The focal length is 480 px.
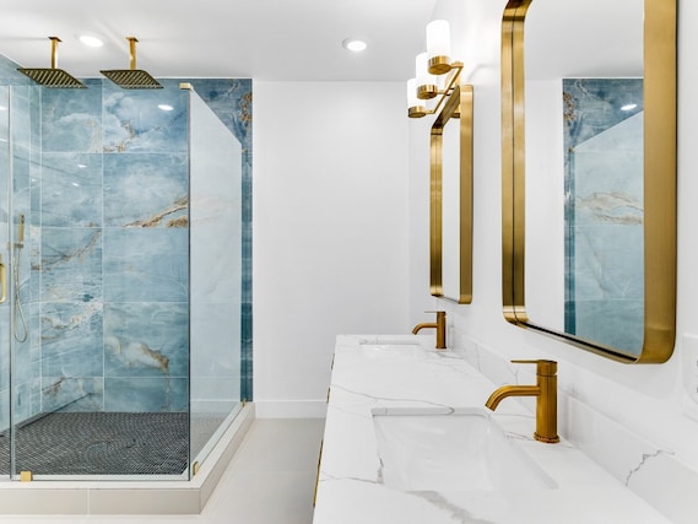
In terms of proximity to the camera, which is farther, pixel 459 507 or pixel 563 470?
pixel 563 470

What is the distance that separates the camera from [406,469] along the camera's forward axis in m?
1.04

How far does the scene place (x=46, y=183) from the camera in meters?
2.84

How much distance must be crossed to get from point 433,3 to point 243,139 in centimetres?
167

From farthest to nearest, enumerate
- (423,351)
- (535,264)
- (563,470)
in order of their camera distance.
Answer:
(423,351) → (535,264) → (563,470)

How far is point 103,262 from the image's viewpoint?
9.90 ft

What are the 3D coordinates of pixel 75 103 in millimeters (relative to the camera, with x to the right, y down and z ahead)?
(-1724, -999, 3075)

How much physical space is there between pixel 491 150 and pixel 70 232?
2602 millimetres

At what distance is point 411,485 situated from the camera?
1002mm

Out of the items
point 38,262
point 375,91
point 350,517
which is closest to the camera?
point 350,517

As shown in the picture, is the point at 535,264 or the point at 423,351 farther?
the point at 423,351

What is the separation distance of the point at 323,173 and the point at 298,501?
2.19m

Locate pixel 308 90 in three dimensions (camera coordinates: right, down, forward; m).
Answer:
(-0.30, -1.27, 3.54)

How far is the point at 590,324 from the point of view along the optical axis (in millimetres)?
892

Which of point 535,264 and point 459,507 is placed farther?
point 535,264

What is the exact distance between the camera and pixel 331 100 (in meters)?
3.55

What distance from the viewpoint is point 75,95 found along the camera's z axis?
3.08m

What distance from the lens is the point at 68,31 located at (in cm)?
281

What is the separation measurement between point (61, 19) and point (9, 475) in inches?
92.4

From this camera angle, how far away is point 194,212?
2402 mm

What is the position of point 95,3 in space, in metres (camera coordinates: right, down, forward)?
(-1.31, -1.33, 2.51)

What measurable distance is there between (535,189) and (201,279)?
1850mm

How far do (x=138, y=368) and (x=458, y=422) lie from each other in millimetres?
2462
